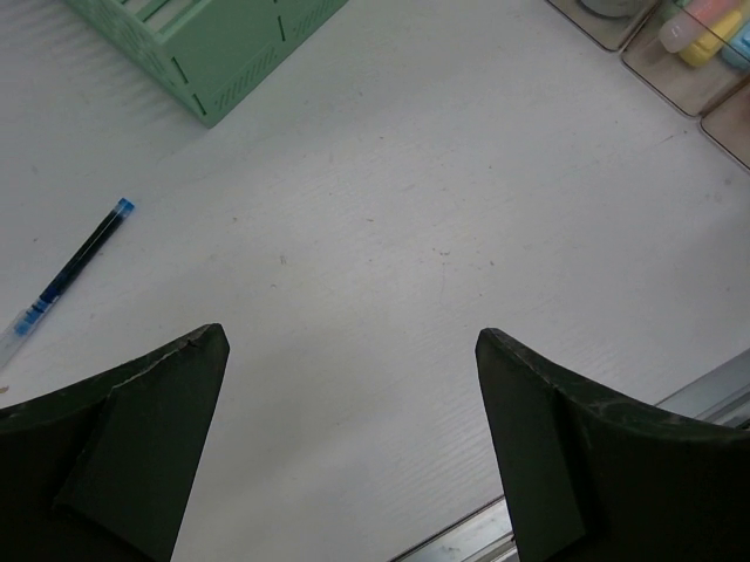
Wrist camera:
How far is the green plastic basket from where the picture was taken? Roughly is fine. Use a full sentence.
In this image, the depth of the green plastic basket is roughly 28 cm.

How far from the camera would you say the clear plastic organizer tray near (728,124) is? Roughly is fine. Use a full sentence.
The scene depth at the clear plastic organizer tray near (728,124) is 34 cm.

